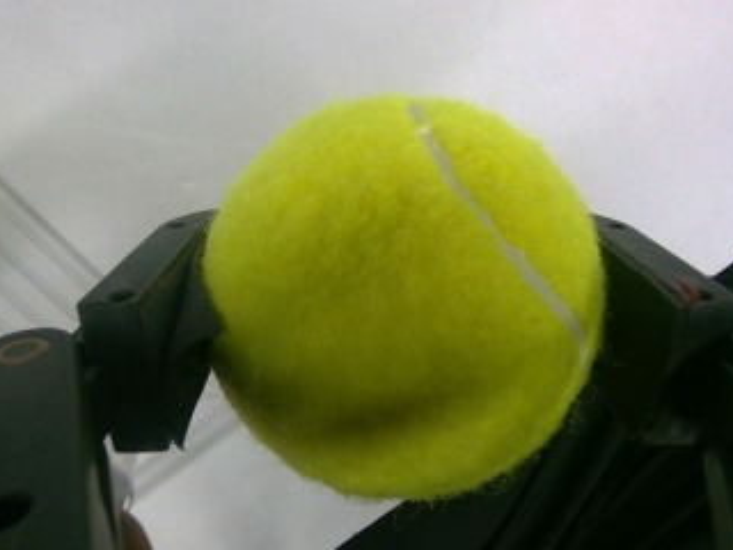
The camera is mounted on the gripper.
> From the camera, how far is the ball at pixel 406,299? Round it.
6 centimeters
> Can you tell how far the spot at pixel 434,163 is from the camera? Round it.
6 centimeters
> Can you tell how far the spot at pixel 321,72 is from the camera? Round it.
16 centimeters
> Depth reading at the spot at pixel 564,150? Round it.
19 centimeters
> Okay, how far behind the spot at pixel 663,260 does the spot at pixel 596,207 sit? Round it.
13 centimeters
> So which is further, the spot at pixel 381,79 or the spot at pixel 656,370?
the spot at pixel 381,79
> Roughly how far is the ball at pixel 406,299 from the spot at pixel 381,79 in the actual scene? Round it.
13 centimeters
